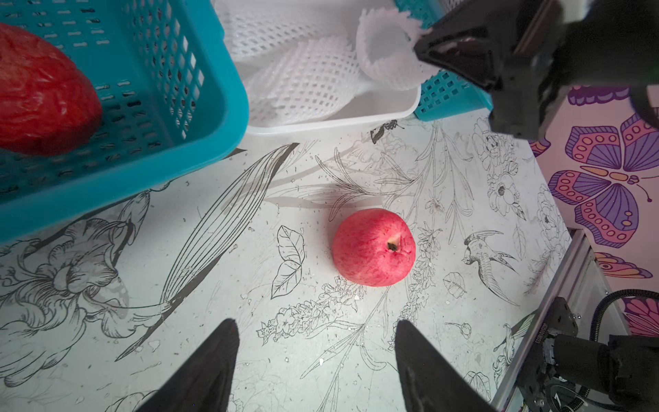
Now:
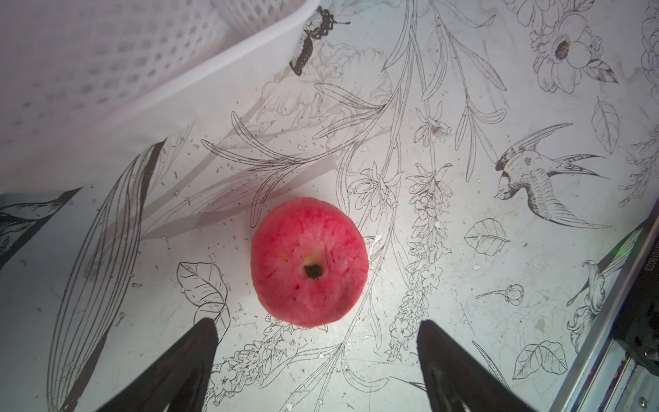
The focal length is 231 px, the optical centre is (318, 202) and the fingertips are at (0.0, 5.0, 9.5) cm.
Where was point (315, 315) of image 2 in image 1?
[390, 271]
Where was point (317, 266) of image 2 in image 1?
[394, 245]
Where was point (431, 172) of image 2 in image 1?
[431, 230]
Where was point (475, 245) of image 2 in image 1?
[448, 287]
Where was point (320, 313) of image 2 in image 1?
[393, 271]
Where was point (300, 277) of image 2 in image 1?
[386, 247]
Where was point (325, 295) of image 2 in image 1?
[399, 260]
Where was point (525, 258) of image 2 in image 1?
[474, 307]
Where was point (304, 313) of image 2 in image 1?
[385, 268]
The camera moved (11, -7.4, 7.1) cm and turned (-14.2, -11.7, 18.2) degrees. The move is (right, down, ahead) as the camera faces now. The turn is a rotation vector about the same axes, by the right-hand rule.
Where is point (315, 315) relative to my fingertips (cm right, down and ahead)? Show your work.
In image 1: (390, 271)
Lens distortion: small
Without the rotation = (390, 271) rotated by (14.2, 11.7, -18.2) degrees = (453, 181)
Shift in x = 453 − 315 = 138 px
Pixels from centre = 453 − 318 = 135 px
Depth = (focal length × move right − pixels from centre × move ahead) ÷ shift = (231 × 11 − 135 × 7.1) ÷ 138 = (2541 − 958.5) ÷ 138 = 1582.5 ÷ 138 = 11.5 cm
Right of the camera ≈ -0.2 cm
Down from the camera ≈ 5.2 cm
From the fingertips = (right, down, depth) − fingertips = (-0.2, 5.2, 11.5) − (0.0, 5.0, 9.5) = (-0.2, 0.2, 2.0) cm
Would the fingertips close on that exact spot? no
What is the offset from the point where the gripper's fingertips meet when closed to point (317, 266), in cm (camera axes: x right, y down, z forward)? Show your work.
In image 1: (394, 245)
Lens distortion: small
Without the rotation = (394, 245) rotated by (14.2, 11.7, -18.2) degrees = (452, 153)
Shift in x = 452 − 317 = 135 px
Pixels from centre = 452 − 318 = 134 px
Depth = (focal length × move right − pixels from centre × move ahead) ÷ shift = (231 × 11 − 134 × 7.1) ÷ 135 = (2541 − 951.4) ÷ 135 = 1589.6 ÷ 135 = 11.8 cm
Right of the camera ≈ -0.1 cm
Down from the camera ≈ 3.1 cm
From the fingertips = (right, down, depth) − fingertips = (-0.1, 3.1, 11.8) − (0.0, 5.0, 9.5) = (-0.1, -1.9, 2.3) cm
Would the fingertips close on that exact spot? no
